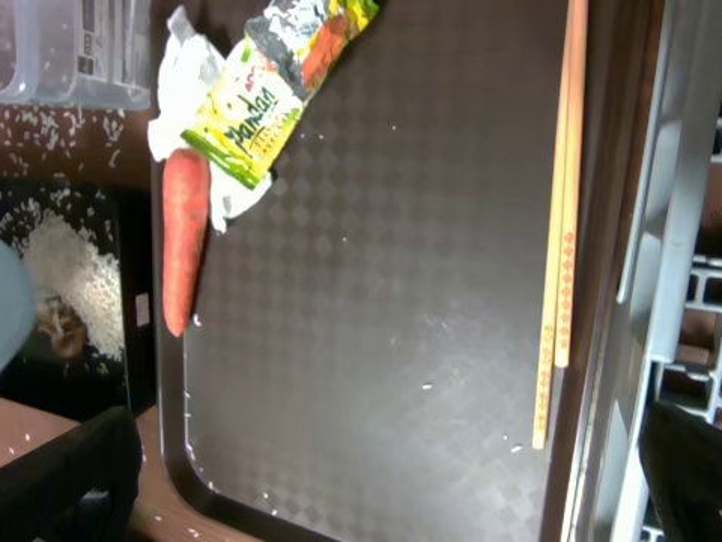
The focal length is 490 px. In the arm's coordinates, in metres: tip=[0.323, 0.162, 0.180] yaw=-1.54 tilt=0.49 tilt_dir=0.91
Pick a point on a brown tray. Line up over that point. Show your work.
Brown tray: pixel (346, 383)
Going straight down, the gripper lands at: (525, 293)
Gap right in the image ≈ -0.111 m
Gap up in the image ≈ -0.069 m
Image right, in the arm's axes = (cos(yaw), sin(yaw)) = (cos(-1.54), sin(-1.54)) = (0.031, -1.000)
Image up, in the arm's axes = (-sin(yaw), cos(yaw)) = (1.000, 0.031)
Move = gap right × image right + gap up × image up = -0.111 × (0.031, -1.000) + (-0.069) × (1.000, 0.031) = (-0.072, 0.109) m
Target = tip + move = (0.323, 0.162) + (-0.072, 0.109) = (0.251, 0.271) m
Distance to move = √((-0.072)² + 0.109²) = 0.131 m
Lined up before moving (within 0.02 m)? 0.131 ≥ 0.02, so no
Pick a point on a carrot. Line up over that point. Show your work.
Carrot: pixel (185, 182)
Going straight down, the gripper lands at: (525, 293)
Gap right in the image ≈ -0.213 m
Gap up in the image ≈ 0.061 m
Image right, in the arm's axes = (cos(yaw), sin(yaw)) = (cos(-1.54), sin(-1.54)) = (0.031, -1.000)
Image up, in the arm's axes = (-sin(yaw), cos(yaw)) = (1.000, 0.031)
Move = gap right × image right + gap up × image up = -0.213 × (0.031, -1.000) + 0.061 × (1.000, 0.031) = (0.054, 0.215) m
Target = tip + move = (0.323, 0.162) + (0.054, 0.215) = (0.377, 0.377) m
Distance to move = √(0.054² + 0.215²) = 0.222 m
Lined up before moving (within 0.02 m)? 0.222 ≥ 0.02, so no
